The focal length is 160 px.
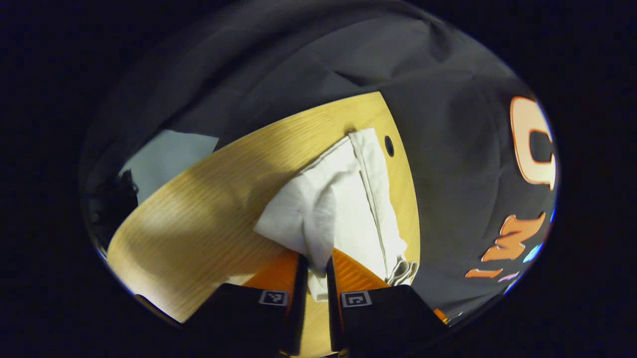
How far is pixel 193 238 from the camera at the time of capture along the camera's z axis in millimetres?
99

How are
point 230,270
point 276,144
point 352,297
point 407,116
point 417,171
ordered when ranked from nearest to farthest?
1. point 352,297
2. point 230,270
3. point 276,144
4. point 407,116
5. point 417,171

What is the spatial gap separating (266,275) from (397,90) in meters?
0.589

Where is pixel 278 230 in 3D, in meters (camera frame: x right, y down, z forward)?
(-0.035, 0.050, 0.133)

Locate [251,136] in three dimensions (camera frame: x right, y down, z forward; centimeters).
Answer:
(-7.0, -5.3, 15.0)

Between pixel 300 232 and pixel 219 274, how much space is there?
9.8 cm

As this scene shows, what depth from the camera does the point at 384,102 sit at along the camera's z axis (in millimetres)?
453

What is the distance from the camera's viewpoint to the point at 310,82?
1.233 feet

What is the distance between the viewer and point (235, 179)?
0.445ft

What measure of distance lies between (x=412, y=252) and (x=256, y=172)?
76.9cm

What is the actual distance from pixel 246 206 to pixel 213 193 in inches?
1.38

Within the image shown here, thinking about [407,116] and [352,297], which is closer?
[352,297]

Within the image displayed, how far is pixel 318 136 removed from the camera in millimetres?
220

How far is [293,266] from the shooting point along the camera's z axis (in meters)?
0.101

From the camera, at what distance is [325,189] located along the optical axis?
20.4 centimetres

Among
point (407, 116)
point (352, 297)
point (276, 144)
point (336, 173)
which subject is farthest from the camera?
point (407, 116)

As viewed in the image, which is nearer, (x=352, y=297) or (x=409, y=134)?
(x=352, y=297)

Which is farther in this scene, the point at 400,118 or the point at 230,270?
the point at 400,118

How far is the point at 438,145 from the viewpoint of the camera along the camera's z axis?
414mm

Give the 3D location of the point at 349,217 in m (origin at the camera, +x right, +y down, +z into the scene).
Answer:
(0.047, 0.060, 0.224)

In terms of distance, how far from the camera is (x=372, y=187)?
0.895 ft

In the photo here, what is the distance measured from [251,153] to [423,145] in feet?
1.808

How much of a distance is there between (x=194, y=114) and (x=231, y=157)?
0.624 meters
